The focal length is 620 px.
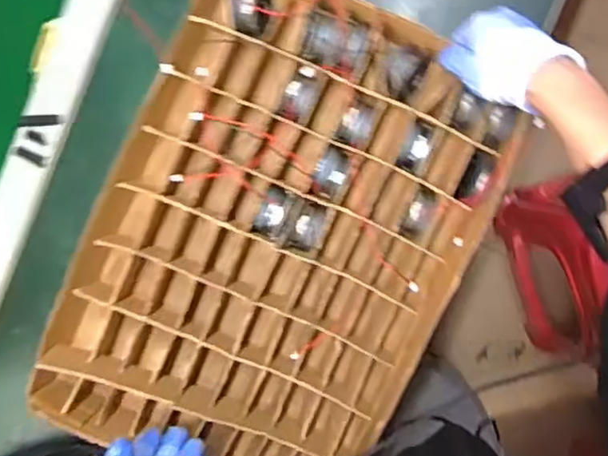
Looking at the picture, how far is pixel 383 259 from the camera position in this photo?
57.7 cm

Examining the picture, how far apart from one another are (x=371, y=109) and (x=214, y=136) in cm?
15.3

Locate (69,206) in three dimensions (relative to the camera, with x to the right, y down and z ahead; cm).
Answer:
(-23.8, -2.2, 68.9)

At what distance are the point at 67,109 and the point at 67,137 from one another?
28 millimetres

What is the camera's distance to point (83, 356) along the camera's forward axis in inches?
24.09

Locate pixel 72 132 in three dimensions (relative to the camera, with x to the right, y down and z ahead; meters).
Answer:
(-0.227, -0.096, 0.664)

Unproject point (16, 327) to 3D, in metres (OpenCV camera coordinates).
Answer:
(-0.284, 0.100, 0.674)

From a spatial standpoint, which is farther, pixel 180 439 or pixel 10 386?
pixel 10 386

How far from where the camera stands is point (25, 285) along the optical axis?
680 millimetres

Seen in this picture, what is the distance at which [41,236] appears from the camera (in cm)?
67.9

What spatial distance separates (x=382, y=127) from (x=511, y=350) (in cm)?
92.9

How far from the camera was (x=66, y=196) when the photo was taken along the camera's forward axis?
2.247ft

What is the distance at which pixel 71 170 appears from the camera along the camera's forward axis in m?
0.680

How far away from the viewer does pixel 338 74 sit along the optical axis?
56.7 cm

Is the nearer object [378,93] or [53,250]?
[378,93]

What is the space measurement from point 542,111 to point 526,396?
1028 millimetres

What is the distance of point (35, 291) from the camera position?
0.687 meters

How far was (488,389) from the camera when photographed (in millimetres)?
1368

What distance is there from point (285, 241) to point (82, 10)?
0.989ft

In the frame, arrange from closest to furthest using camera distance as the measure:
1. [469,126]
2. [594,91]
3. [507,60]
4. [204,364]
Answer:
[594,91] → [507,60] → [469,126] → [204,364]

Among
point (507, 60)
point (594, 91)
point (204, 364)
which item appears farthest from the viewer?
point (204, 364)

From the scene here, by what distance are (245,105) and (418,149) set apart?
0.161m

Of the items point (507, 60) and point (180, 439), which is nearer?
point (507, 60)
